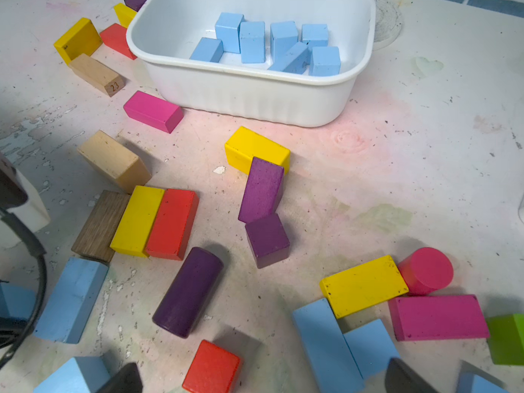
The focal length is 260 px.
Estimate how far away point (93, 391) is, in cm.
16.8
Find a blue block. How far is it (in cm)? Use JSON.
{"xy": [340, 382], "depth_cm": 17.1}
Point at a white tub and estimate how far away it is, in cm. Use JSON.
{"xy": [226, 87], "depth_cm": 25.5}
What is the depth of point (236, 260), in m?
0.23
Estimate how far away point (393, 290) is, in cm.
19.4
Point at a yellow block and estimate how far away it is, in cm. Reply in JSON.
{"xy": [363, 286], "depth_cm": 19.6}
